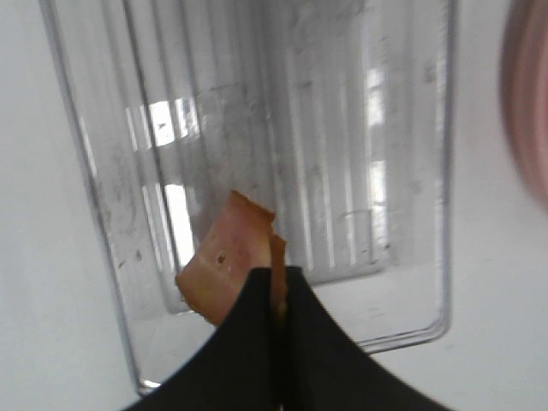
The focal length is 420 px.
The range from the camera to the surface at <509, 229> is 230 mm.
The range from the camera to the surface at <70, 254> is 201 mm.
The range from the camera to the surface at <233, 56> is 187 mm.
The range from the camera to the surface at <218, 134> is 195 mm.
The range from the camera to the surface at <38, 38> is 175 mm.
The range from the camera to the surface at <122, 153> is 192 mm.
